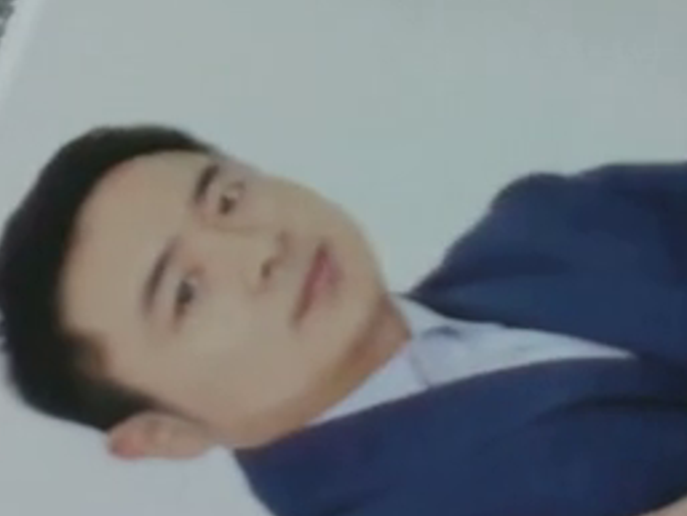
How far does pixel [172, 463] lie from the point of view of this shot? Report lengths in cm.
Around 24.7 cm
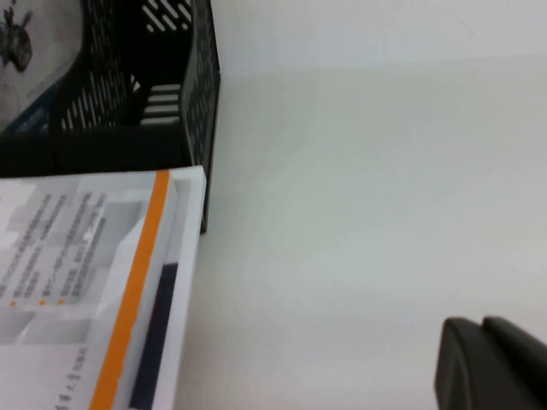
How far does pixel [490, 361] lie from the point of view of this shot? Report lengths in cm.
Around 9.3 cm
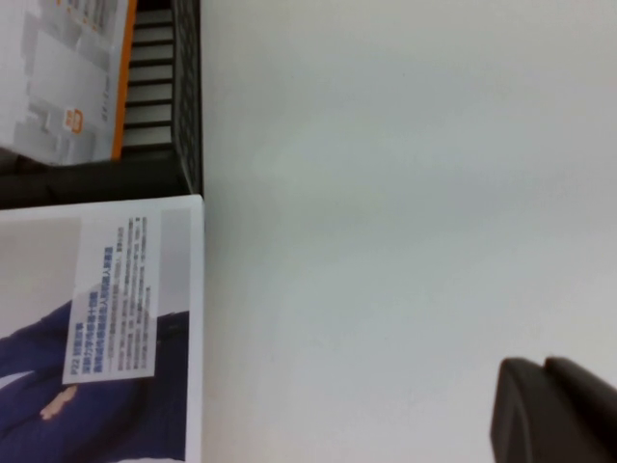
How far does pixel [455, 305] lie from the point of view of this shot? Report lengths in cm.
Around 41.5 cm
